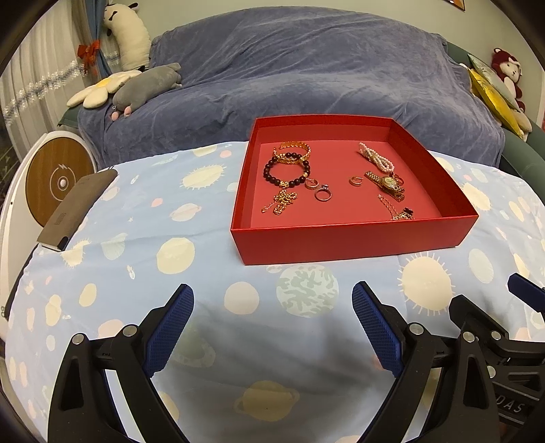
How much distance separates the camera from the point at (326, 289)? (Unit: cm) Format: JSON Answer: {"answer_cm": 16.7}
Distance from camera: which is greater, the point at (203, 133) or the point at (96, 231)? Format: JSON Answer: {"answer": "point at (203, 133)"}
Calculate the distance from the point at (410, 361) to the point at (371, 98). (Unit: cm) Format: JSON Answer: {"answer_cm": 81.8}
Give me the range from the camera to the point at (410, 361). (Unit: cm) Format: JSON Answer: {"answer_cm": 4.8}
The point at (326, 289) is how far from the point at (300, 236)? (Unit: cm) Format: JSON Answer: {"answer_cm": 5.2}
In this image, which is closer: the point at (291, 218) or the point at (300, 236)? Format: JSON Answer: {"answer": "point at (300, 236)"}
